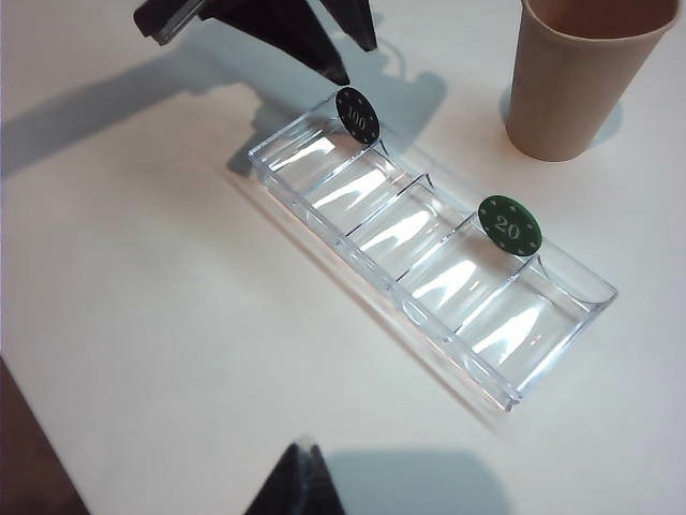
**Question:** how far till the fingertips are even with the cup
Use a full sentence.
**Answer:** Projected onto the approach axis, the distance from the fingertips to the cup comes to 187 mm.

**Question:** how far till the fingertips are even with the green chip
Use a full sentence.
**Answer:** Projected onto the approach axis, the distance from the fingertips to the green chip comes to 169 mm.

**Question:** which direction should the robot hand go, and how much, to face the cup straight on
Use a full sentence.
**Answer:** To line the gripper up with the cup, it should move 115 mm to the right and 44 mm up.

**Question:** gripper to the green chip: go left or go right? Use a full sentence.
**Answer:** To reach the green chip, the hand has to go right.

